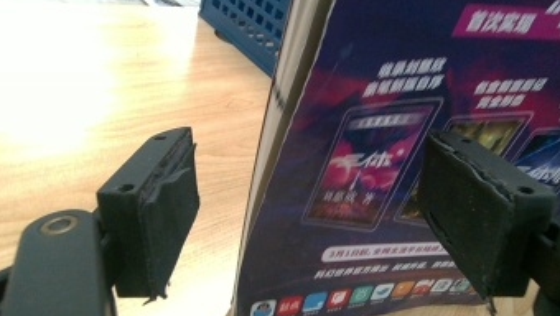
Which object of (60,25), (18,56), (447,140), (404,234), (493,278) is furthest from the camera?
(60,25)

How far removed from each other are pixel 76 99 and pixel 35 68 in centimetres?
5.0

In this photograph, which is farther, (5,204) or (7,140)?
(7,140)

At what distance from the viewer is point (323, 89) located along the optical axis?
0.336 ft

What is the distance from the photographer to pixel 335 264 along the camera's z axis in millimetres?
164

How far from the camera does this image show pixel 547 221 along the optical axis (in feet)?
0.226

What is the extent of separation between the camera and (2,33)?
1.027 ft

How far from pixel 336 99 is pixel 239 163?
187 mm

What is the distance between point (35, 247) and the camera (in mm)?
64

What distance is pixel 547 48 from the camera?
0.114 meters

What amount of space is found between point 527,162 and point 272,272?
0.117m

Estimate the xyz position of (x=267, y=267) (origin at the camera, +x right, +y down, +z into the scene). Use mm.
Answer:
(-5, 46, 149)

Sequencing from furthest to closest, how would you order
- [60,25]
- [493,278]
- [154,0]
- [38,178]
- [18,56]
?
[154,0]
[60,25]
[18,56]
[38,178]
[493,278]

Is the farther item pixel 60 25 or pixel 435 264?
pixel 60 25

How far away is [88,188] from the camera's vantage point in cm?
22.3

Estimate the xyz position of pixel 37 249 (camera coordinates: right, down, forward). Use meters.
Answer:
(-0.043, 0.016, 0.064)

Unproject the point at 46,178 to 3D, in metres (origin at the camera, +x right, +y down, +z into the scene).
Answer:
(-0.142, 0.013, 0.219)

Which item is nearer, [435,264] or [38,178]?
[435,264]

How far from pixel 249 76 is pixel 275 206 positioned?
295 millimetres

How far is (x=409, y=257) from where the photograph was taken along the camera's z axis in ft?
0.586

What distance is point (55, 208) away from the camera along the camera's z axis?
20.6 centimetres

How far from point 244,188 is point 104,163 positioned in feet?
0.318

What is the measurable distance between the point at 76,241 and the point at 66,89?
265mm
